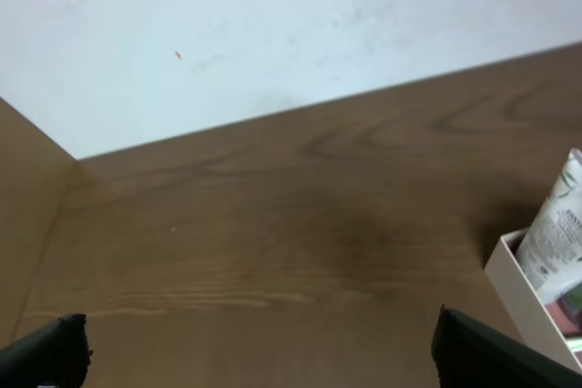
Need to know: does aligning with the tube located at <565, 219> require a leftward move of the jaws? Yes or no?
No

The tube located at <565, 219>: how far in front of the fingers, along the direction the hand points? A rough figure will do.
6 inches along the approach axis.

